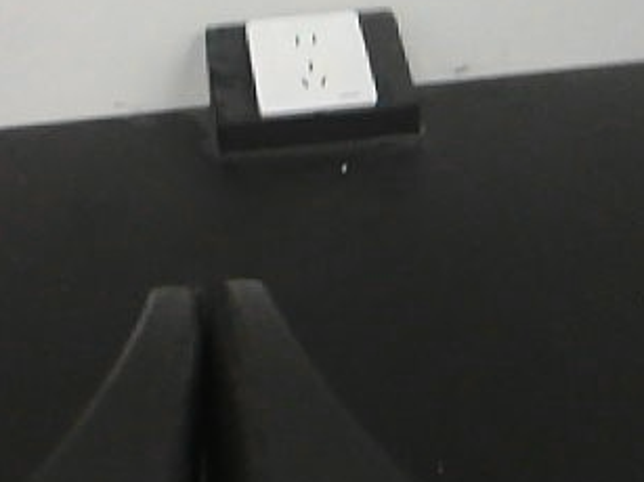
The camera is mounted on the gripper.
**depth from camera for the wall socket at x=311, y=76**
746 mm.

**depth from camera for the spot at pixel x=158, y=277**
609 mm.

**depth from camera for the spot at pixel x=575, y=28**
836 mm.

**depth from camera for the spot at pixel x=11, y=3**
745 mm.

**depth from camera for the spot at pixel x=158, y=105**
810 mm.

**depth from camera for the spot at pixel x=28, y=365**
543 mm.

